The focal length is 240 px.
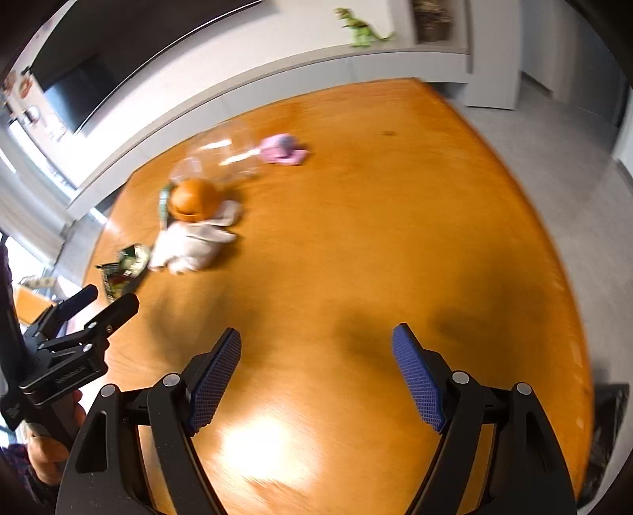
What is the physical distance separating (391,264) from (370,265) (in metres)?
0.018

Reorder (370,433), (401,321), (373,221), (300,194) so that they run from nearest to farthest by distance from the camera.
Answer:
(370,433)
(401,321)
(373,221)
(300,194)

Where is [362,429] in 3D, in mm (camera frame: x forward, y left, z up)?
(139, -31, -112)

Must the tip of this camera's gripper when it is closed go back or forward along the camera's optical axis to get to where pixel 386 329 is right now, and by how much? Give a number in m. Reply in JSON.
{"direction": "forward", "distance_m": 0.039}

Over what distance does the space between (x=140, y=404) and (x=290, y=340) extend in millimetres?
132

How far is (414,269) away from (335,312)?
7.2 centimetres

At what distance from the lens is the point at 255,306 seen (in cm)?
20.5

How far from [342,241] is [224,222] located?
13.2 centimetres

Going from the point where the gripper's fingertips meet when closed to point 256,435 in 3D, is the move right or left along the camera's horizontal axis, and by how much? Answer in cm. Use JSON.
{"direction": "left", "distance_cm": 4.8}

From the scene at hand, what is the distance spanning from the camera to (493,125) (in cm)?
83.0

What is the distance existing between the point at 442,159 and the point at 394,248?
0.136 m

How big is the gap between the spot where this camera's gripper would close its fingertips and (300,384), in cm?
6.3

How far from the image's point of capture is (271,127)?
351 mm

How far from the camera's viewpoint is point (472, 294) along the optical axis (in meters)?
0.161

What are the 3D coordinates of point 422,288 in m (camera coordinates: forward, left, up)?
(0.175, -0.082, -0.016)

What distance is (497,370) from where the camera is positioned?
12.9cm

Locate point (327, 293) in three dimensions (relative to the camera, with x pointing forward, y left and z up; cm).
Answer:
(19.4, -0.9, -2.0)

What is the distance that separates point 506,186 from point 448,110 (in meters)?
0.177

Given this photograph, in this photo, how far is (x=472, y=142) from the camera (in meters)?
0.232

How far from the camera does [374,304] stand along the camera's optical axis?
7.08 inches

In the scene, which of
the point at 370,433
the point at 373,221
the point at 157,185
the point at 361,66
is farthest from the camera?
the point at 361,66

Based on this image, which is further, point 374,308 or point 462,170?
point 462,170

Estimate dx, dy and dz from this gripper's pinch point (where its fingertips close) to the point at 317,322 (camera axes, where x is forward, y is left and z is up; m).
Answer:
(0.056, 0.000, -0.005)

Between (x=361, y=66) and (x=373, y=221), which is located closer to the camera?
(x=373, y=221)

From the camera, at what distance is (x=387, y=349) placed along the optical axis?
0.162 metres

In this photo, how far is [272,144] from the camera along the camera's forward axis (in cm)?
26.0

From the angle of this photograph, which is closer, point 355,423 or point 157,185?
point 355,423
